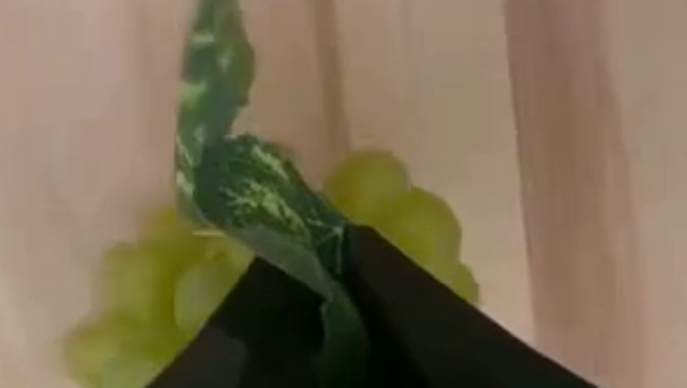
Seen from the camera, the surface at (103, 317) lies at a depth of 8.1 inches.
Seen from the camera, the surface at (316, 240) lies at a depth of 3.9 inches.
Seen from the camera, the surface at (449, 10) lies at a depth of 7.3 inches.
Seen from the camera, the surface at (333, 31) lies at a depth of 7.4 inches.
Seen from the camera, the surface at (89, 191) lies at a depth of 7.7 inches.
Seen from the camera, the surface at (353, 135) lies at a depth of 7.6 inches.
